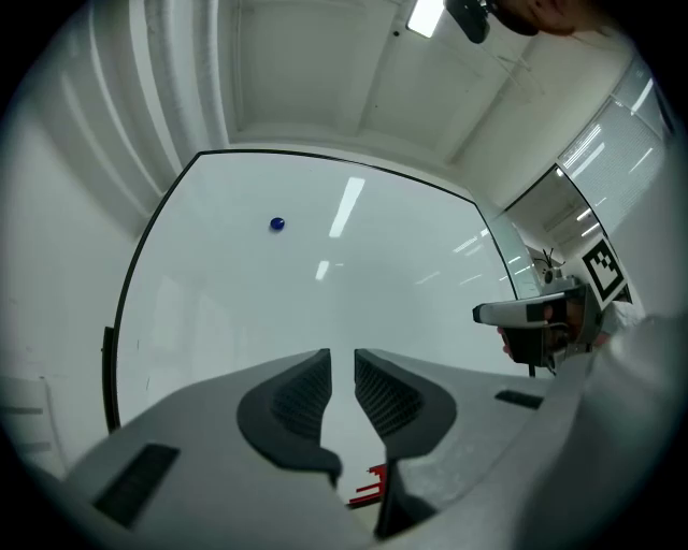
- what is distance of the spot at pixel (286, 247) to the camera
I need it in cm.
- About 31.2 centimeters from the camera.
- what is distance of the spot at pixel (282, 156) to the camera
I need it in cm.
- About 43.7 centimeters from the camera.
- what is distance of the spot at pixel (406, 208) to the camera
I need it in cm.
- About 46.0 centimeters from the camera.
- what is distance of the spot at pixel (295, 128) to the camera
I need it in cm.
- About 143.5 centimeters from the camera.
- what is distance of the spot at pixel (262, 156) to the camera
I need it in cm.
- About 42.1 centimeters from the camera.
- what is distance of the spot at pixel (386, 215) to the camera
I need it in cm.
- About 42.1 centimeters from the camera.
